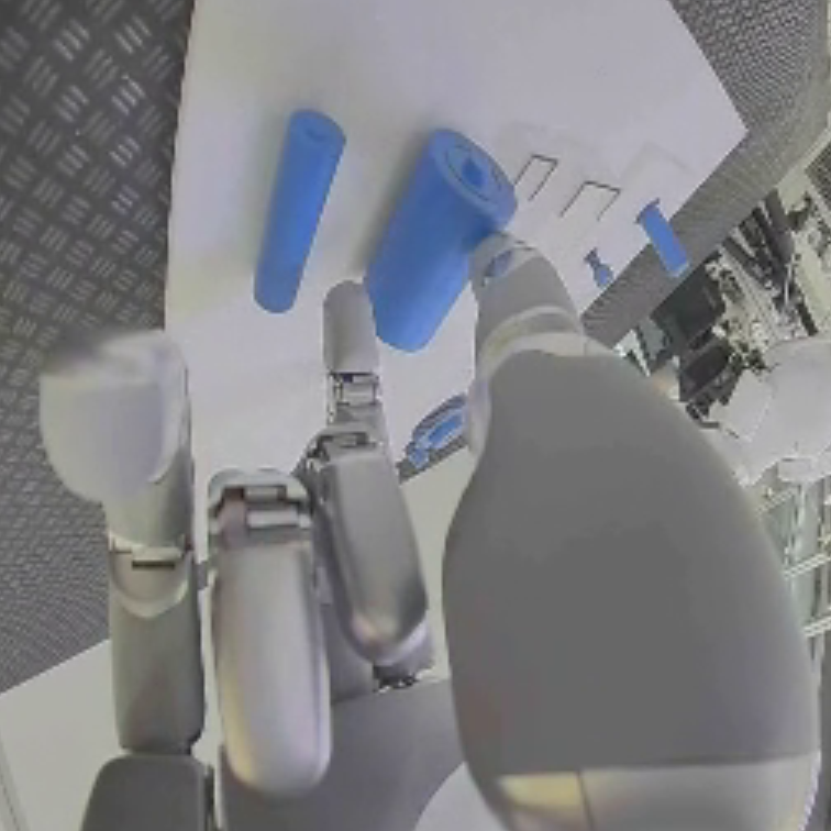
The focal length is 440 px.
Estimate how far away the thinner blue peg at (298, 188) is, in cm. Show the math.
Real size ≈ 4.8 cm
Opposite edges: (261, 305), (322, 114)
Size in pixels = √((322 − 261)² + (305 − 114)²) = 201 px
Depth = focal length × real size ÷ size in pixels = 440 × 4.8 ÷ 201 = 10.5 cm
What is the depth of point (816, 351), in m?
0.327
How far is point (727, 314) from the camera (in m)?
1.600
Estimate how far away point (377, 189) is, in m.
0.134
